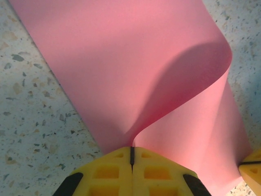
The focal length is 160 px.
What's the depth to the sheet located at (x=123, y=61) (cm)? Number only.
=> 9.0
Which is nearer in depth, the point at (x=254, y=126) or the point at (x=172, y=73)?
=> point at (x=172, y=73)
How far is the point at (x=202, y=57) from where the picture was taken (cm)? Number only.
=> 10.4
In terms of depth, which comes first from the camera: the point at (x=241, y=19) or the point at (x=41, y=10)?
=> point at (x=41, y=10)
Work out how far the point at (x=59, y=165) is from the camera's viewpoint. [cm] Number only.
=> 8.7
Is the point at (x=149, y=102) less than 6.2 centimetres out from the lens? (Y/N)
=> N
